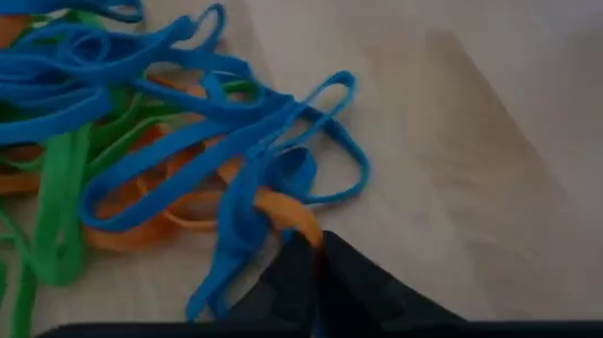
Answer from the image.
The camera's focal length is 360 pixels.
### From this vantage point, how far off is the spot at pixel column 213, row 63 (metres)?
0.142

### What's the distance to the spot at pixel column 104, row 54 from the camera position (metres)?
0.120

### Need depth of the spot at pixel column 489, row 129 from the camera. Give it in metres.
0.141

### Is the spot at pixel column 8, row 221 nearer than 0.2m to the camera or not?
yes

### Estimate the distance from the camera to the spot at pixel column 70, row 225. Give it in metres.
0.102

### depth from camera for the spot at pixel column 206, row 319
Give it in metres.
0.101

